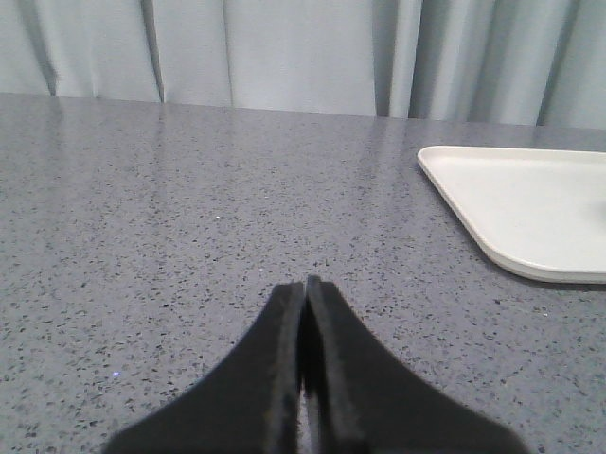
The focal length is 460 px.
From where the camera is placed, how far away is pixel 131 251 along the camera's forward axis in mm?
276

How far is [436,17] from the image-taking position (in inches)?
21.92

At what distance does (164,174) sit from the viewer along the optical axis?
384 mm

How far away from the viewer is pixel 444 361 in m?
0.208

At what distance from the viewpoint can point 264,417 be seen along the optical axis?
0.060 meters

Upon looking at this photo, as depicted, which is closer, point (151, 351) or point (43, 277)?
point (151, 351)

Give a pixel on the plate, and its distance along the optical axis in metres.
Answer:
[516,202], 0.368 metres

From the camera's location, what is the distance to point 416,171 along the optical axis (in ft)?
1.385

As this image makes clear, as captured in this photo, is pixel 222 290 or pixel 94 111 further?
pixel 94 111

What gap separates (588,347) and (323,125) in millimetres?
380

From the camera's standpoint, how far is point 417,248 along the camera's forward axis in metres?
0.297

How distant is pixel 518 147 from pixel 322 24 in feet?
0.863

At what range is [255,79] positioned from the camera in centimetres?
57.9

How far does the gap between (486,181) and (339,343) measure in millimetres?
364

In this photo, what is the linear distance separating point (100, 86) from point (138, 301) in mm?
433

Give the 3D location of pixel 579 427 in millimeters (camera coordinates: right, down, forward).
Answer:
(107, 86, 181)

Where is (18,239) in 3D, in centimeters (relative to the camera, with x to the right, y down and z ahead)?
(-17.1, 2.0, 28.0)

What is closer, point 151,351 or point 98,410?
point 98,410
